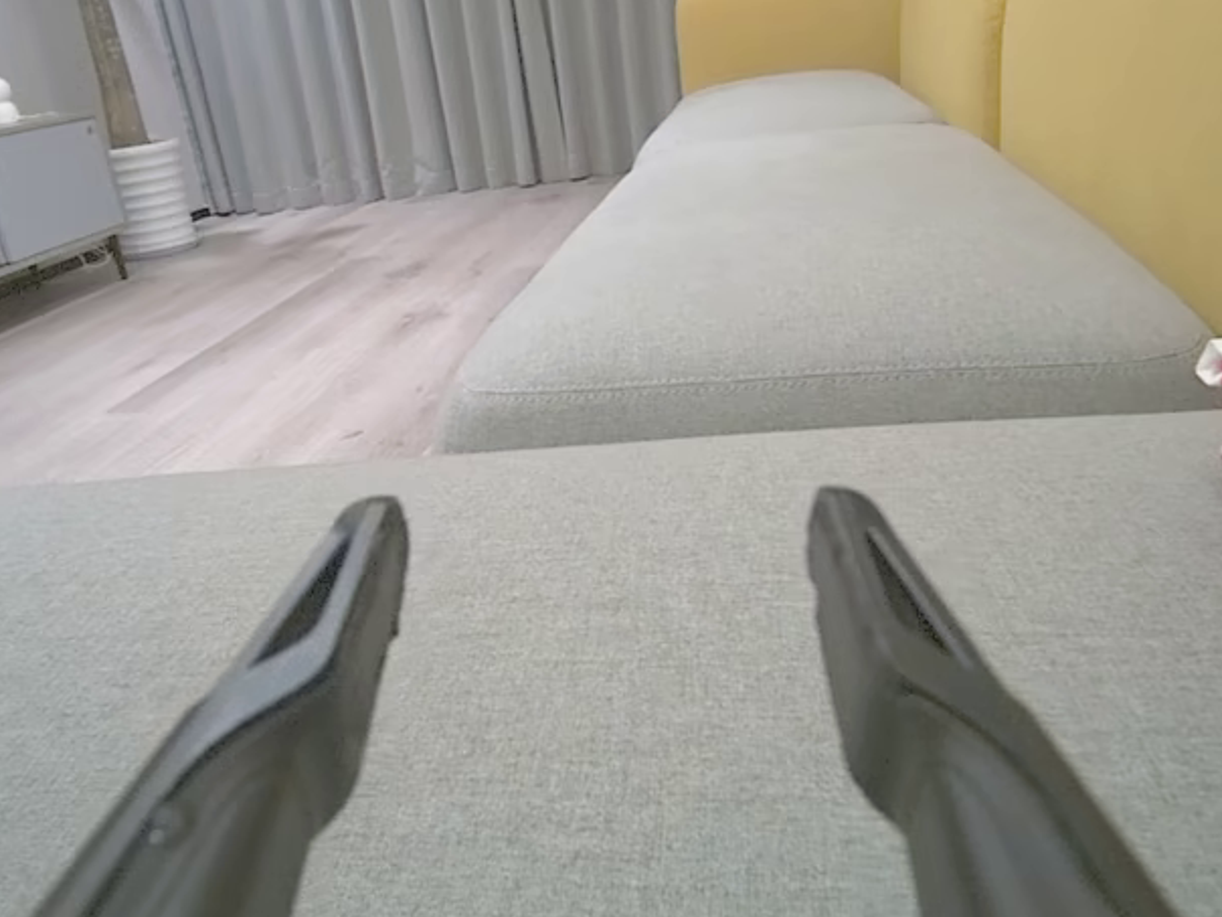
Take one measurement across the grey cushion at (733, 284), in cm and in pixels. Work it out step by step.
Actual size ≈ 50.1 cm
Opposite edges: (516, 298), (1134, 261)
Apparent size = √((1134 − 516)² + (298 − 261)²) = 619 px
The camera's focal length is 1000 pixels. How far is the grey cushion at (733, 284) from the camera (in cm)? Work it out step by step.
Depth = focal length × actual size / apparent size = 1000 × 50.1 / 619 = 80.9 cm
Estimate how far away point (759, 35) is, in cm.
283.6
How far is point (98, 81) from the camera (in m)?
3.338
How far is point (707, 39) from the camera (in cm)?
293.4
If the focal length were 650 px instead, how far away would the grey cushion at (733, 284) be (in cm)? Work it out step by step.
Depth = focal length × actual size / apparent size = 650 × 50.1 / 619 = 52.6 cm
